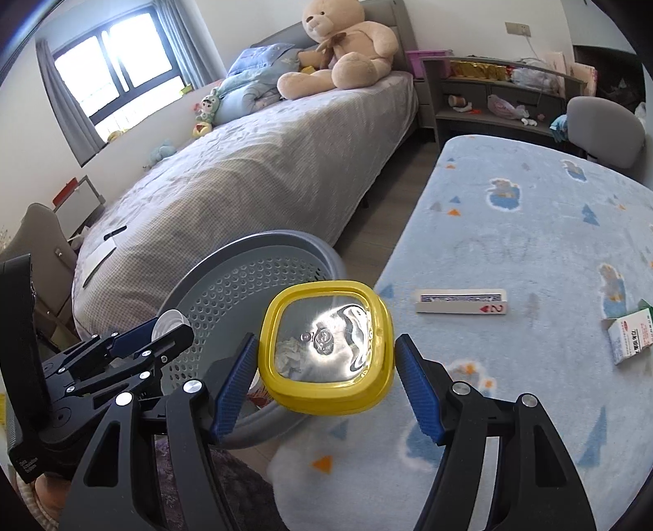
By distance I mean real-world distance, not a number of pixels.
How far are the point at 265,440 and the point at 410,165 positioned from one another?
55.25 inches

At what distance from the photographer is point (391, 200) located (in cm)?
109.3

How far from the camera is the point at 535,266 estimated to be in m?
0.196

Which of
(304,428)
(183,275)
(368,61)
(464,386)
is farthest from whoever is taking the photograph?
(368,61)

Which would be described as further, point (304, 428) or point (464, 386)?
point (304, 428)

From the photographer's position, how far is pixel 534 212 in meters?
0.242

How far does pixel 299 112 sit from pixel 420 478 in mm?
875

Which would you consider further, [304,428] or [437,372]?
[304,428]

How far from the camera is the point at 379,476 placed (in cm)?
12.6

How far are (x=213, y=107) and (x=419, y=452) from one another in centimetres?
197.2

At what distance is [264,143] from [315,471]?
663 mm

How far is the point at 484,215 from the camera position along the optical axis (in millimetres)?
265

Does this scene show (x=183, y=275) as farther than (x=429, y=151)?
No

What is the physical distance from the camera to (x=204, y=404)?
0.221ft

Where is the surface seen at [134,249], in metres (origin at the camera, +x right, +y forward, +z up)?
(-0.382, 0.395, 0.036)

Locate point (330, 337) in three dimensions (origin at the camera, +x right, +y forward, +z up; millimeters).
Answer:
(2, 118, -34)

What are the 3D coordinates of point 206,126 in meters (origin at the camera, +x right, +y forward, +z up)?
(-0.841, 1.442, 0.982)

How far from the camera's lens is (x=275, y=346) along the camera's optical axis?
0.388 feet

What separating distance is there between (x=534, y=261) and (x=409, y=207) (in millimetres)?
876

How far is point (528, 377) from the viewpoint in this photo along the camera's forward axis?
13.4 centimetres

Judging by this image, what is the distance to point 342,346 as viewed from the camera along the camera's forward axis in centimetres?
11.4

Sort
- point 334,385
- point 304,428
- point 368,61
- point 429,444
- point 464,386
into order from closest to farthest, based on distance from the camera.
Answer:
point 464,386
point 334,385
point 429,444
point 304,428
point 368,61

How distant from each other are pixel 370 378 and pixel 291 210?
623mm
